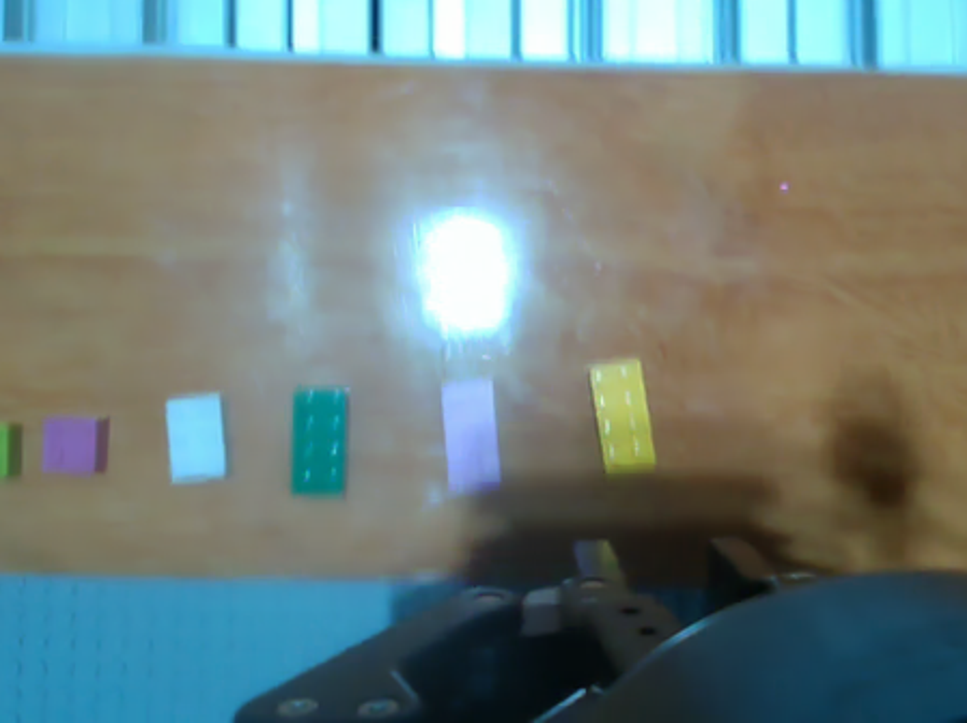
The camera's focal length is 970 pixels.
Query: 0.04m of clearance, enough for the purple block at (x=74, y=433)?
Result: Yes
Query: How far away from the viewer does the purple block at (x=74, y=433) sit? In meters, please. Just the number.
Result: 0.298
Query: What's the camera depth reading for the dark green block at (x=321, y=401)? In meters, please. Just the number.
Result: 0.300
